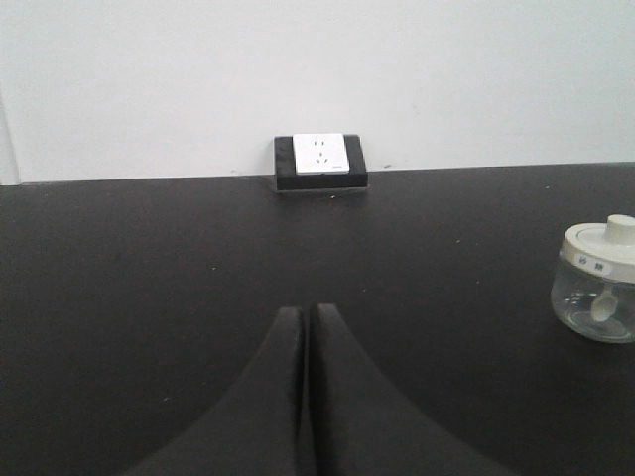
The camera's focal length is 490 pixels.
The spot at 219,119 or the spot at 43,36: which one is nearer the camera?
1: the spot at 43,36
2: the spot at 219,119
1
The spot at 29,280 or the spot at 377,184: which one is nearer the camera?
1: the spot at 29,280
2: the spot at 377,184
1
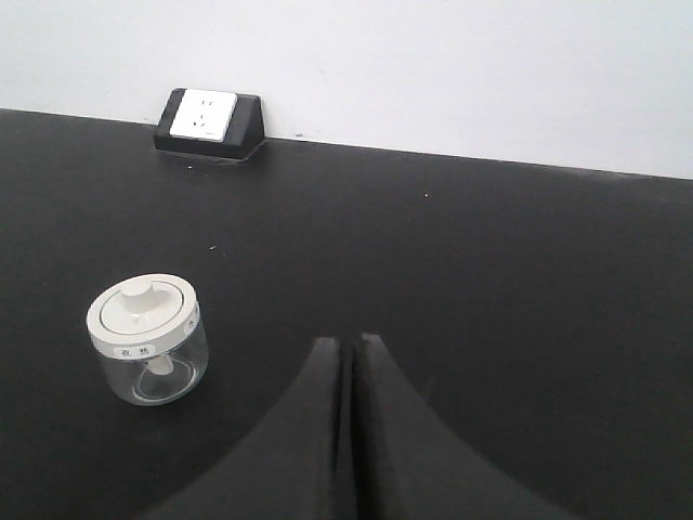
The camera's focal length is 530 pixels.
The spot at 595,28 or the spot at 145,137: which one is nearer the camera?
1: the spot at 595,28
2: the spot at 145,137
1
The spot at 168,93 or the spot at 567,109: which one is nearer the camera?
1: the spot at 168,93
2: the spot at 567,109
2
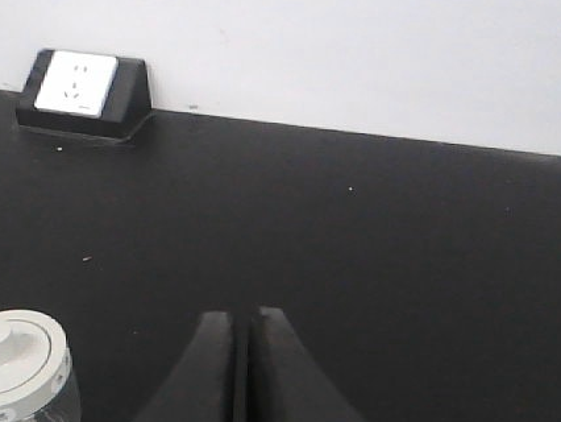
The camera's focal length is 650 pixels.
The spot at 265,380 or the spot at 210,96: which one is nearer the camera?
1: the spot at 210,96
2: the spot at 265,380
2
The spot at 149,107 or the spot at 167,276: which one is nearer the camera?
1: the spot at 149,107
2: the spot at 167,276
2
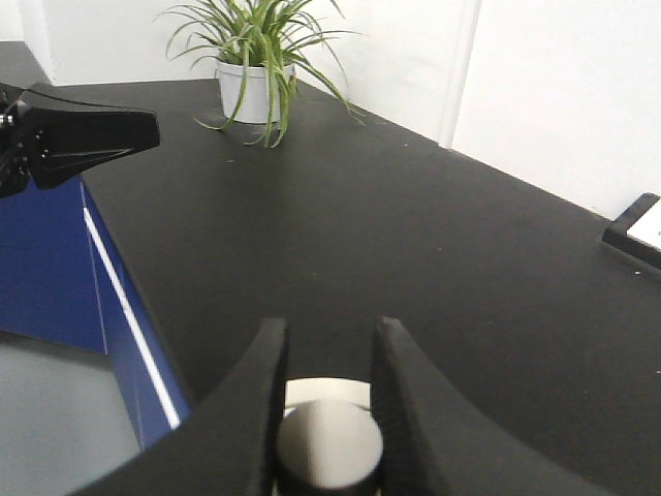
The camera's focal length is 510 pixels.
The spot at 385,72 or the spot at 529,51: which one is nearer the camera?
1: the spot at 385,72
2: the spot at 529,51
2
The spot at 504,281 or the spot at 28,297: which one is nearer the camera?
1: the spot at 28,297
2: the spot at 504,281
2
